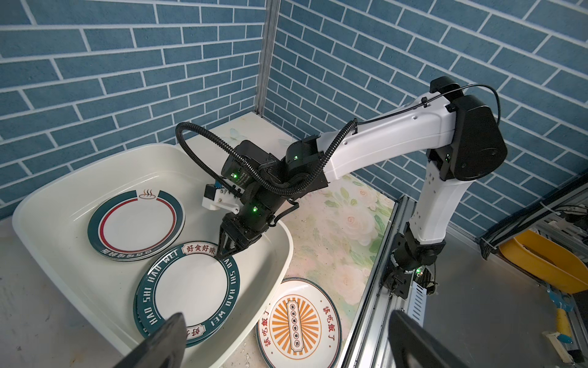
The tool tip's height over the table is 0.369 m.
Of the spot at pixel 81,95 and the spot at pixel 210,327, the spot at pixel 81,95 is higher.
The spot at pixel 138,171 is 0.041 m above the table.
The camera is 0.470 m above the table.
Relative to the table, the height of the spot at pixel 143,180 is 0.019 m.
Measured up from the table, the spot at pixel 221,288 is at 0.025 m.
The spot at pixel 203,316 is 0.019 m above the table.
